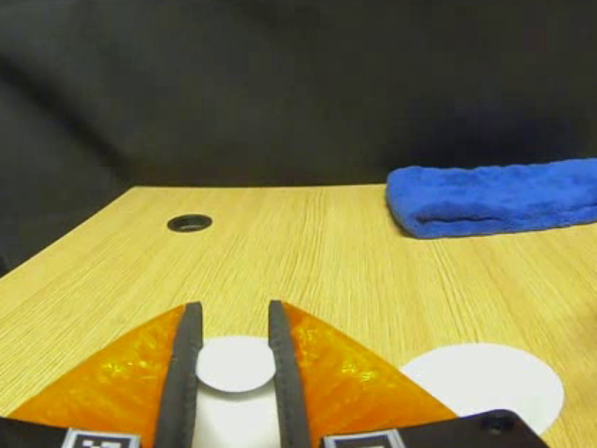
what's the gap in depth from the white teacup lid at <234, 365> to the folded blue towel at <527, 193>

39.4 centimetres.

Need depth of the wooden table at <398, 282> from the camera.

41.7 centimetres.

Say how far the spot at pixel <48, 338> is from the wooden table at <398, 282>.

30.2 centimetres.

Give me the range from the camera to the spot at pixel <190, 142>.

63.9 centimetres.

